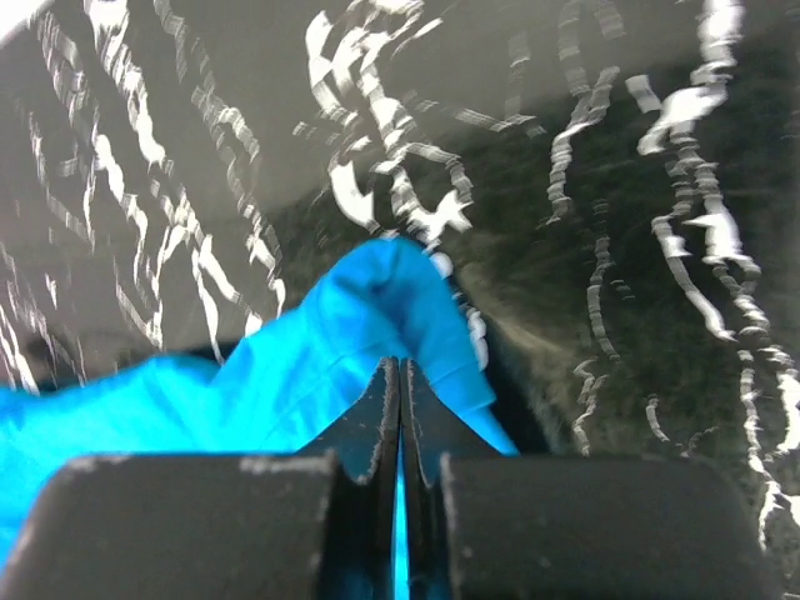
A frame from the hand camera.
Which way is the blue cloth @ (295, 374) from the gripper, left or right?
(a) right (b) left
(b) left
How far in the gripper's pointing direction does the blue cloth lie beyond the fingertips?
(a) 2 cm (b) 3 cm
(b) 3 cm
